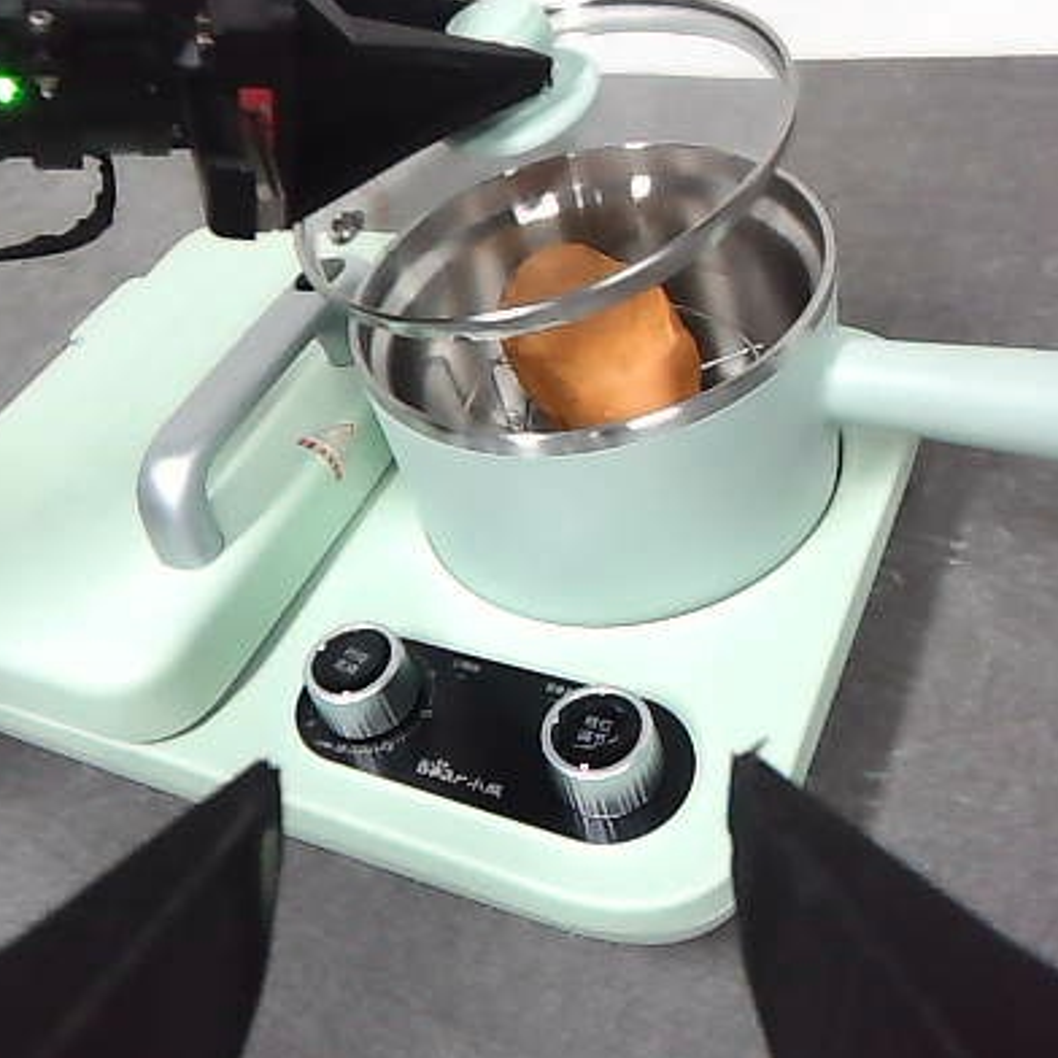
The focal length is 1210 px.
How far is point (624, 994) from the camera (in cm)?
36.7
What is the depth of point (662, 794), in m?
0.347
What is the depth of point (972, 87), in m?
0.678
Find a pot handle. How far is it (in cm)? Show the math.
Pixel: (1053, 403)
Opposite edges: (967, 444), (984, 346)
Size in pixels = √((984 - 967)² + (444 - 346)²) = 99 px
Actual size ≈ 2.9 cm
Depth = focal length · actual size / size in pixels = 1210 · 2.9 / 99 = 35.4 cm
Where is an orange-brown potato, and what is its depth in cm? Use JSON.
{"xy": [622, 363], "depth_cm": 37.2}
